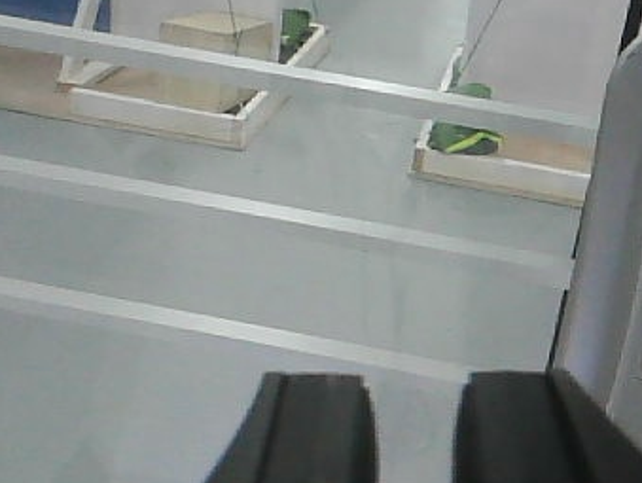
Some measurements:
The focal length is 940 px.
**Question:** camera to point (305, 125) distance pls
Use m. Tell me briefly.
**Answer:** I'd estimate 0.415 m.

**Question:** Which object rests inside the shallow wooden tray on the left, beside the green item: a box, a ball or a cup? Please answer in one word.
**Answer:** Box

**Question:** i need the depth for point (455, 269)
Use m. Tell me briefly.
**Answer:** Approximately 0.422 m.

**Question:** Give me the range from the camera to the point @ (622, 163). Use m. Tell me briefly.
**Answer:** About 0.314 m from the camera.

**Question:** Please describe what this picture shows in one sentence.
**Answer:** The picture shows a grey floor seen past pale horizontal bars, with shallow wood-edged trays holding green objects and a beige box in the background, and two dark gripper fingers at the bottom edge.

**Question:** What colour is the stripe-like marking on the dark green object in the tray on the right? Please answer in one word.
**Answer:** Yellow

